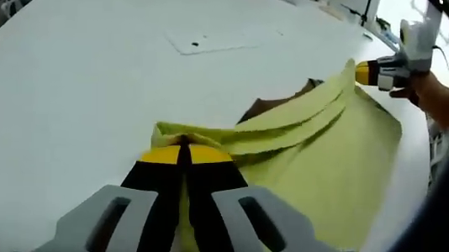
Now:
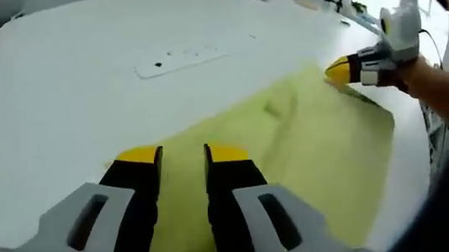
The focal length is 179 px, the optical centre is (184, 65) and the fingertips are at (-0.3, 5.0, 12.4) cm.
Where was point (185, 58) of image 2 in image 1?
[220, 42]
